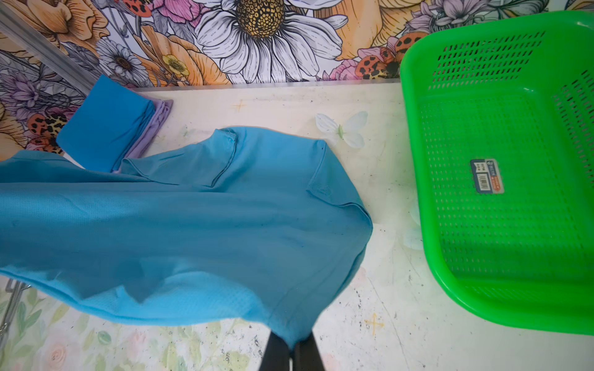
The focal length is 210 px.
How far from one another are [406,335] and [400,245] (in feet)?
0.378

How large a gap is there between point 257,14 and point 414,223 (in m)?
0.449

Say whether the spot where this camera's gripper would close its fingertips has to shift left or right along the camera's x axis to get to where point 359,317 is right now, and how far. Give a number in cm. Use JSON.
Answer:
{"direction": "right", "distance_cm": 10.1}

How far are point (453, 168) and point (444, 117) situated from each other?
92 millimetres

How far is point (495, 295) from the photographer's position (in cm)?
23.7

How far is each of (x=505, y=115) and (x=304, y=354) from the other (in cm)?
48.4

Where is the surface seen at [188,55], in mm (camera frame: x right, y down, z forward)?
(-253, -323, 510)

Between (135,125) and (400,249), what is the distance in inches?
24.04

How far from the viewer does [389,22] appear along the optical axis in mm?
359

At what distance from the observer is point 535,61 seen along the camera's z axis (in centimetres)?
32.4

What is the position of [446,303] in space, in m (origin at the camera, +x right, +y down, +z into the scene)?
(0.214, 0.139, 0.287)

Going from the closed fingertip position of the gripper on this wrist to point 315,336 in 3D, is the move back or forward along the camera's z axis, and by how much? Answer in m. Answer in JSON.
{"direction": "forward", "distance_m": 0.215}

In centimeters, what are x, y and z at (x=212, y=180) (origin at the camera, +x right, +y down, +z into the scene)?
(-15.2, -2.8, 39.8)

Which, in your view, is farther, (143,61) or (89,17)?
(143,61)

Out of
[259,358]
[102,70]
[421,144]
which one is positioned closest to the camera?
[421,144]

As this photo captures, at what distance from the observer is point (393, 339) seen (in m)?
0.288

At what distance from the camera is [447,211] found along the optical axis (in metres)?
0.319

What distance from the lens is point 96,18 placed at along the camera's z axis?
47.0 centimetres

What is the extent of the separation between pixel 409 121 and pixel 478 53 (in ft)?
0.588

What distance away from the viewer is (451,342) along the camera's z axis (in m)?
0.273

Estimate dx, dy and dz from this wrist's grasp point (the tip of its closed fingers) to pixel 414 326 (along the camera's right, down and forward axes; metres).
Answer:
(0.171, 0.119, 0.193)

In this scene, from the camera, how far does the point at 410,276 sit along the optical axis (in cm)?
30.7

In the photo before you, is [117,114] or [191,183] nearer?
[191,183]

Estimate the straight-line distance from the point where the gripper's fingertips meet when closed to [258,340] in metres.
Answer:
0.286

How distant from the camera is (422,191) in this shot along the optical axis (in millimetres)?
250

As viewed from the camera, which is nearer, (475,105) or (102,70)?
(475,105)

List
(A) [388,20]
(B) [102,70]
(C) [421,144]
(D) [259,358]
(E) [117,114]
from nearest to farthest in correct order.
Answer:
(C) [421,144] < (D) [259,358] < (A) [388,20] < (E) [117,114] < (B) [102,70]
